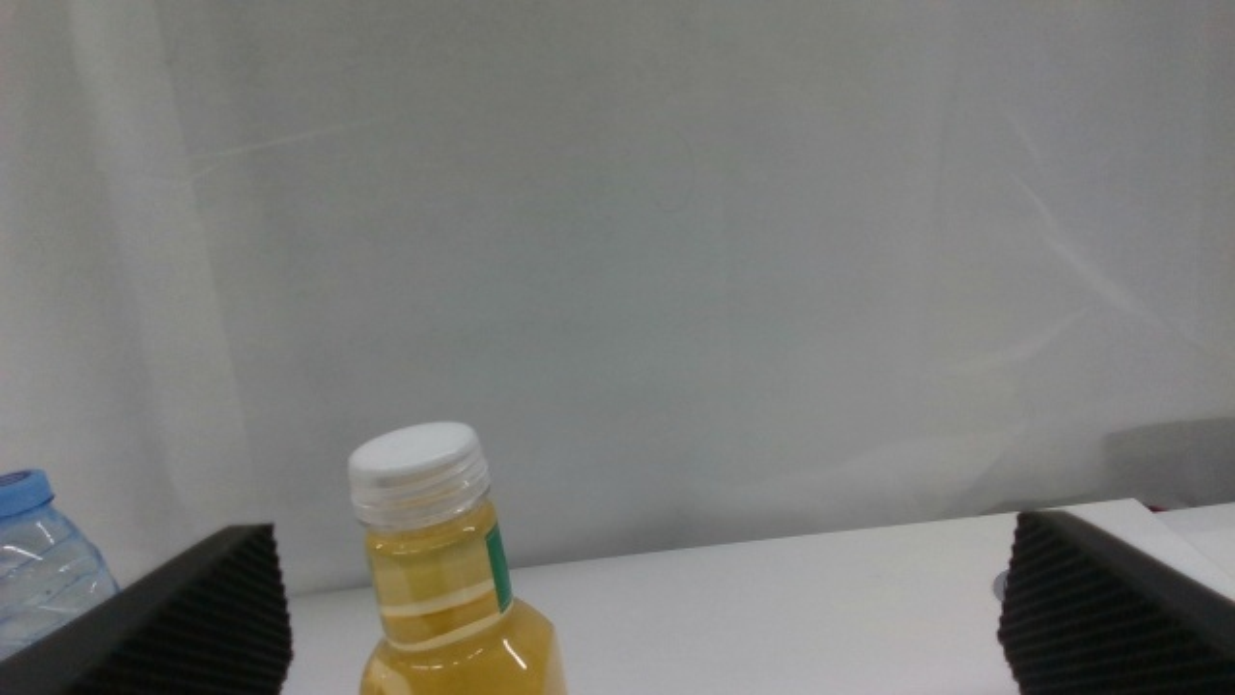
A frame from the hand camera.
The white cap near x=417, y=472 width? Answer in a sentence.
The physical width of the white cap near x=417, y=472 comes out to 3.8 cm.

